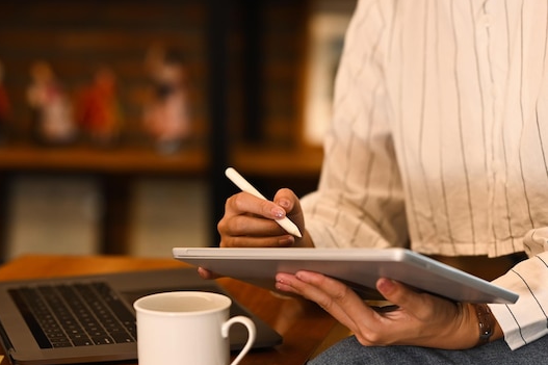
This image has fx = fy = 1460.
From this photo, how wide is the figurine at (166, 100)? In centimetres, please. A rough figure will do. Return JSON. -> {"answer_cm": 8}
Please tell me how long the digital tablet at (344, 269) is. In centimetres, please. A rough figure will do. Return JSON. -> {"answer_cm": 28}
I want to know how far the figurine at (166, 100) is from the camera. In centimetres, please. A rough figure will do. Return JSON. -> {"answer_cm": 269}
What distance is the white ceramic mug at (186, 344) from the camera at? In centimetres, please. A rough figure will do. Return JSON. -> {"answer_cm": 117}
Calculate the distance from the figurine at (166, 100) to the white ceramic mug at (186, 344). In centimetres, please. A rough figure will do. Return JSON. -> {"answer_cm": 155}
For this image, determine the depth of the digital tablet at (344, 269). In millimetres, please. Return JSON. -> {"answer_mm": 1177}
